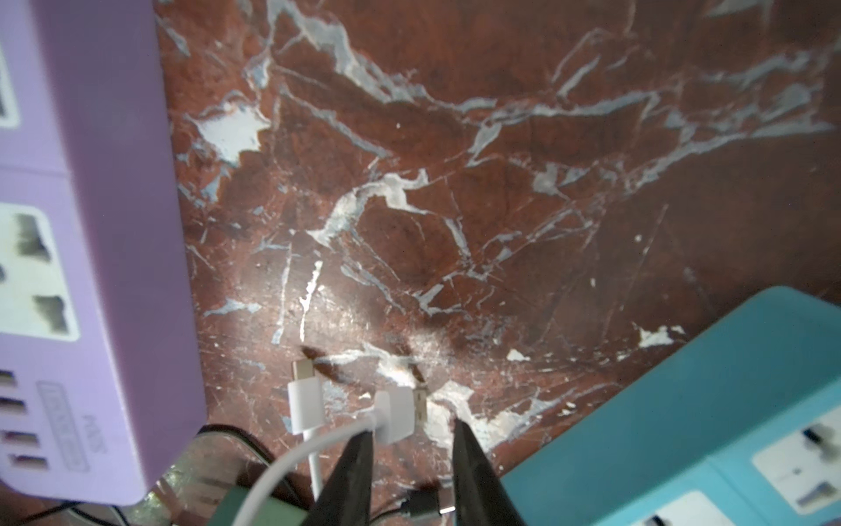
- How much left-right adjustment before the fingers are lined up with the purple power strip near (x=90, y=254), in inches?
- 3.1 inches left, approximately.
